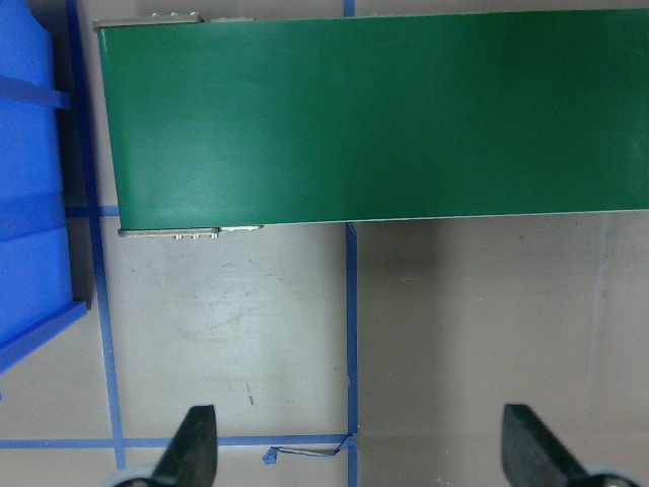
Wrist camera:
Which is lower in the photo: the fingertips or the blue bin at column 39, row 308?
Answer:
the fingertips
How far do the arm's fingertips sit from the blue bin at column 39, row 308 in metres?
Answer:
0.341
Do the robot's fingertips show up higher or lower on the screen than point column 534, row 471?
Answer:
higher
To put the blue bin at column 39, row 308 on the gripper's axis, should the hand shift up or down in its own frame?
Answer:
down
